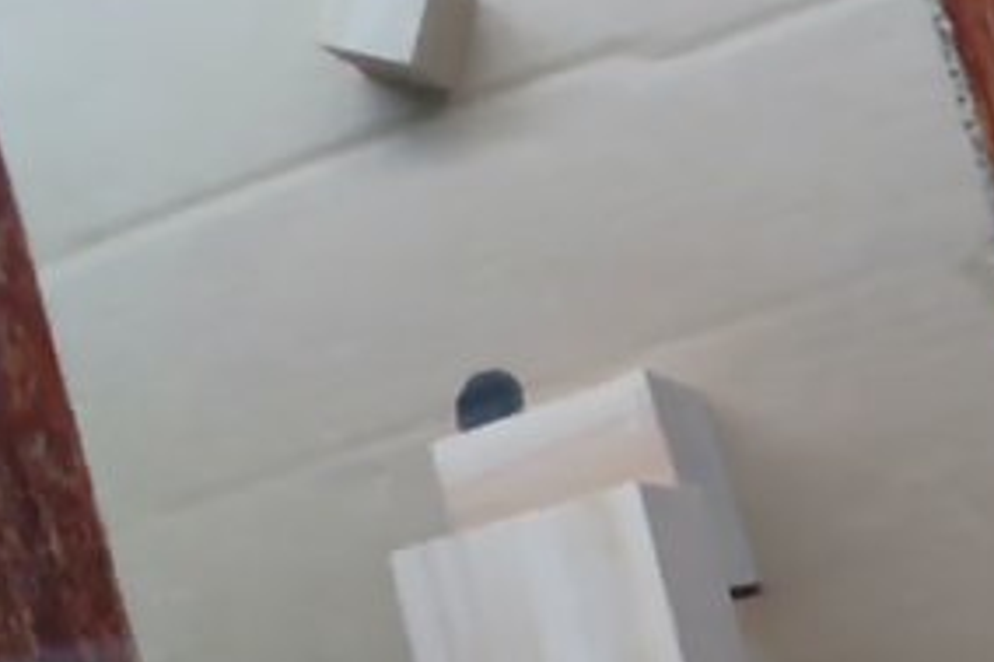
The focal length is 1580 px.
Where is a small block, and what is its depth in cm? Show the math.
Position in the image: (400, 5)
Opposite edges: (327, 0), (471, 32)
Span in pixels = √((471 - 327)² + (32 - 0)²) = 148 px
Physical span ≈ 4.1 cm
Distance from the camera = focal length · physical span / span in pixels = 1580 · 4.1 / 148 = 43.8 cm
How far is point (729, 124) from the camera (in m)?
0.450
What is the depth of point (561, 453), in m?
0.397
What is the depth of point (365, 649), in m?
0.475
